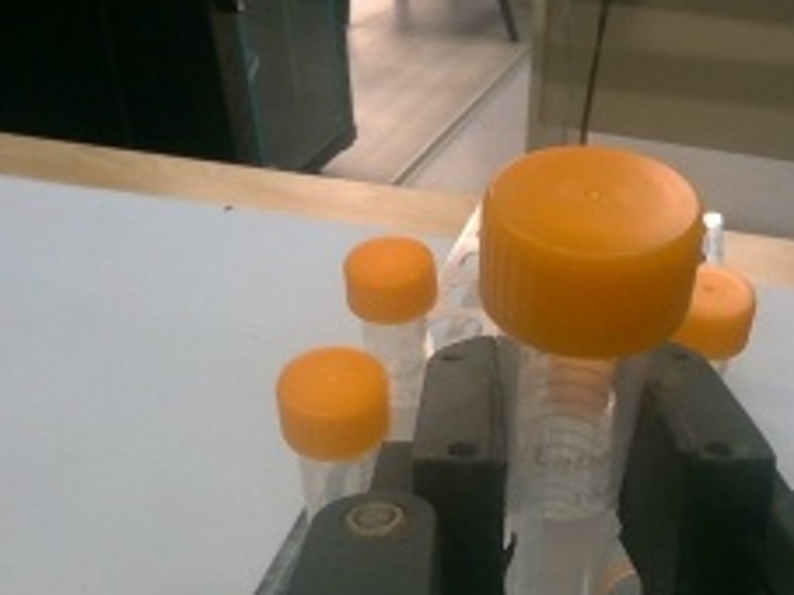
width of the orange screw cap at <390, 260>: 2.0 cm.
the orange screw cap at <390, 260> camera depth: 17.3 cm.
